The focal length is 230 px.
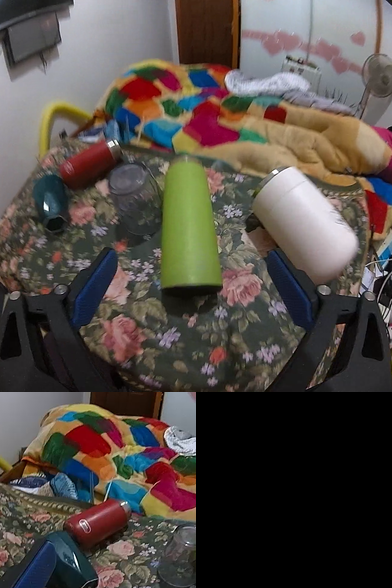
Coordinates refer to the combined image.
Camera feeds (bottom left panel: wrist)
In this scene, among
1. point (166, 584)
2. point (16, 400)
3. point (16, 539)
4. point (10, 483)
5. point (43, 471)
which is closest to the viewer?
point (166, 584)

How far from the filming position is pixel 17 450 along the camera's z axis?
5.879ft

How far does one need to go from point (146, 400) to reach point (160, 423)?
167.9cm

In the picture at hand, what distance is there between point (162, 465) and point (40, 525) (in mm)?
466

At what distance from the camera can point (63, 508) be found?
63.0 cm

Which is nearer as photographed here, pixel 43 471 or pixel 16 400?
pixel 43 471

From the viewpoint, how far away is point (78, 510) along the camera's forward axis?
617 millimetres

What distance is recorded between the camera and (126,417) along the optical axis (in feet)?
4.148

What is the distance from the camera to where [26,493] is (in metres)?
0.709

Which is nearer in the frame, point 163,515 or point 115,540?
point 115,540

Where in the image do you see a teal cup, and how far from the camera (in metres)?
(72,565), 0.294 metres

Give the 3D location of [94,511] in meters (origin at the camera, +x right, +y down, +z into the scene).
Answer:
(-0.006, 0.037, 0.394)

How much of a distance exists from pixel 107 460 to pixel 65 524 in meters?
0.461

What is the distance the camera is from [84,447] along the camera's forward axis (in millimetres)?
787

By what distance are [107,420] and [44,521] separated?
587 mm

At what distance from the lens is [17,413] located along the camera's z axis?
1.653 meters

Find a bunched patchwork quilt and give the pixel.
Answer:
(150, 463)

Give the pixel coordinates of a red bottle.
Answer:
(97, 521)

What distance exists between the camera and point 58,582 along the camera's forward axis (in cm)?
29.5

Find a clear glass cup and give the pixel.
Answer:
(183, 557)

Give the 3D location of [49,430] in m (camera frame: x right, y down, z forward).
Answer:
(-0.208, -0.237, 0.901)
